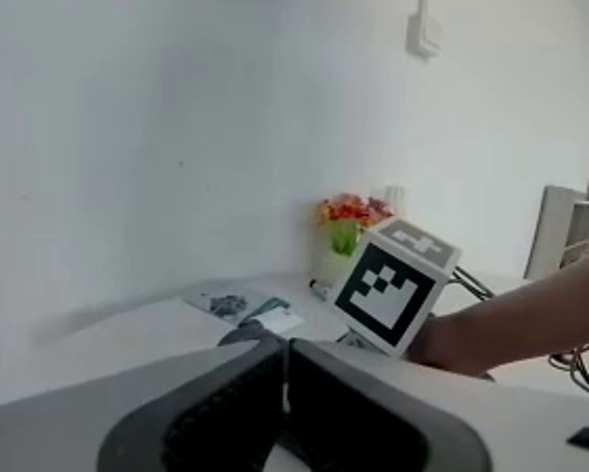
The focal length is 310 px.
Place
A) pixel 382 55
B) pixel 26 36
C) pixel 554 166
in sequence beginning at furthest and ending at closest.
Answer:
pixel 554 166
pixel 382 55
pixel 26 36

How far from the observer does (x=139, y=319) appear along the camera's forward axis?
428mm

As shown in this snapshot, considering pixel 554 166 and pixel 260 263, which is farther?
pixel 554 166

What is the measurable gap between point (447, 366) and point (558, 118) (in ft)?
5.267

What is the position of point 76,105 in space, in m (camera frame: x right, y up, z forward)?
(-0.326, 0.185, 0.386)

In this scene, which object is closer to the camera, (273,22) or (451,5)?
(273,22)

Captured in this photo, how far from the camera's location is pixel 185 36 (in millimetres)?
426

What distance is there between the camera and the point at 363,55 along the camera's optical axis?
1.945 feet

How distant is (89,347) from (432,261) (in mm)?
395

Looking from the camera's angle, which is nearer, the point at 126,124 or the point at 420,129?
the point at 126,124

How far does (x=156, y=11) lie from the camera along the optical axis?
0.391m

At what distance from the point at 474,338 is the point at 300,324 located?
1.075 feet

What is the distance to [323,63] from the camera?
1.824ft

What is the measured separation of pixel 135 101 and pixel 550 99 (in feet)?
5.143

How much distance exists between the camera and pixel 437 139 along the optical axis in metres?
0.771

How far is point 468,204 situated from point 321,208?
1.966 ft

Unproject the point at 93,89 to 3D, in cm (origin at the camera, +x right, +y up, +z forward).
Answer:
(-30.3, 21.2, 39.0)

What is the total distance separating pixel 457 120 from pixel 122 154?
833 millimetres

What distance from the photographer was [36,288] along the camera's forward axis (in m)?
0.435

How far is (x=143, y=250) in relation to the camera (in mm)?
505

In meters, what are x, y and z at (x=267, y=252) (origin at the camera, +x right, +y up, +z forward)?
(-0.053, -0.034, 0.622)

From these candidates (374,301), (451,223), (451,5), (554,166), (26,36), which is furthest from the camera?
(554,166)

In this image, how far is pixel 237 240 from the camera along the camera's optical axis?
0.583 meters
